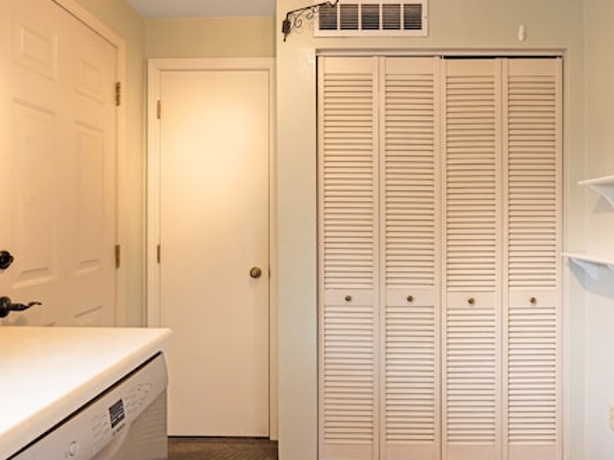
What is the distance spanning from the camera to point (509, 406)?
2.11 m

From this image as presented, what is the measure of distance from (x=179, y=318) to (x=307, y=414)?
91cm

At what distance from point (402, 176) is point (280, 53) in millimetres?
858

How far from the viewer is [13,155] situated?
165 cm

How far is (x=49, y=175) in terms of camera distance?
1841 mm

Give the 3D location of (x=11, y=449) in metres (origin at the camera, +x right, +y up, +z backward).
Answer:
(-0.47, -0.35, -0.75)

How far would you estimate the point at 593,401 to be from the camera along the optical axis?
1.97 metres

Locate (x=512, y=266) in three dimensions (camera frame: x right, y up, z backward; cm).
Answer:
(103, -18, -211)

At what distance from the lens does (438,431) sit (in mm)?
2141

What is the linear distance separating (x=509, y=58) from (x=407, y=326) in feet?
4.77

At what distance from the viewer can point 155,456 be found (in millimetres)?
1226

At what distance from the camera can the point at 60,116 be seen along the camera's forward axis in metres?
1.90

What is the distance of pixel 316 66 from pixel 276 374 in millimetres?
1678

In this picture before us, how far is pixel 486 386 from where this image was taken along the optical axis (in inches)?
83.4

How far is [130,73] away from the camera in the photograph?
2.44 m

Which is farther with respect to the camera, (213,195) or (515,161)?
(213,195)

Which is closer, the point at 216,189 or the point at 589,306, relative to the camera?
the point at 589,306

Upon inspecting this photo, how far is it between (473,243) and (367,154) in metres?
0.70

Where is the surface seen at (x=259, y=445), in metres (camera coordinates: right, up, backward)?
(-0.25, -1.19, -2.44)

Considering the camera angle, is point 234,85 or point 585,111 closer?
point 585,111

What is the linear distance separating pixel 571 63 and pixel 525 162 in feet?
1.75
